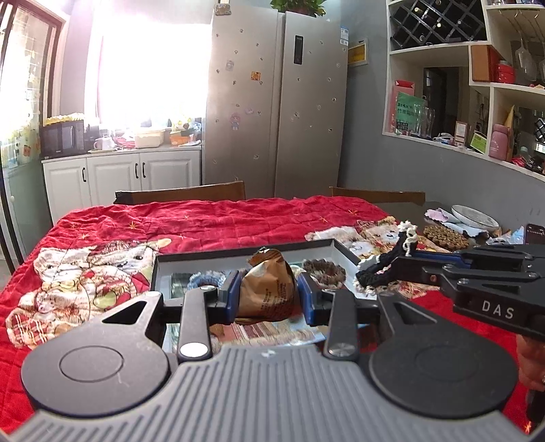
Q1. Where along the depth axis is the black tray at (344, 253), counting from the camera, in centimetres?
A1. 43.6 cm

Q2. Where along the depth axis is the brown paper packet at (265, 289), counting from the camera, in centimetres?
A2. 13.3 cm

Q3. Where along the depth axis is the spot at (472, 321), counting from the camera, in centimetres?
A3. 28.4 cm

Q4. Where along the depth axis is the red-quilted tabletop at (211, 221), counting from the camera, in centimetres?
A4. 58.1 cm

